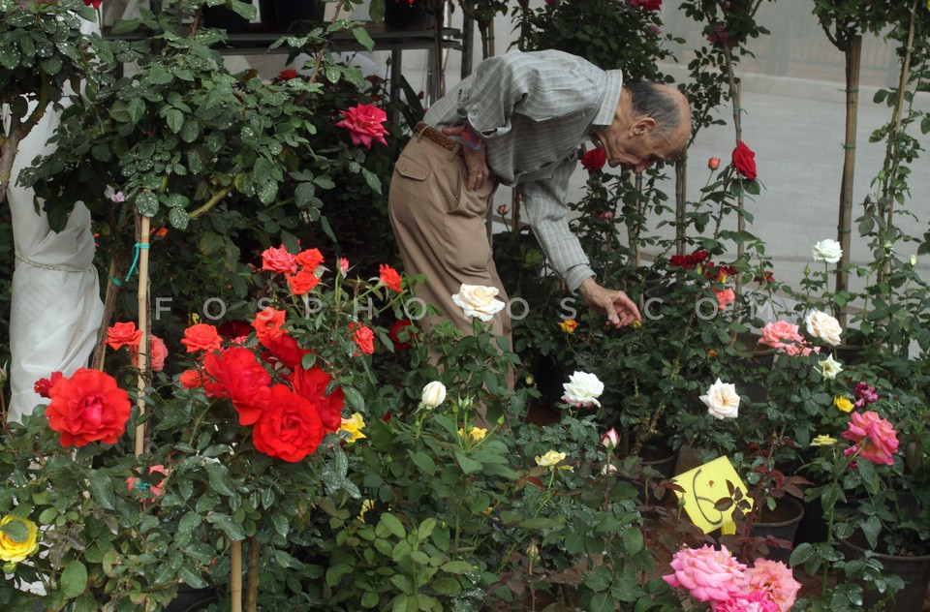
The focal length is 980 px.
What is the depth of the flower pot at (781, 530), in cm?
239.5
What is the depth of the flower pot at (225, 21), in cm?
338.9
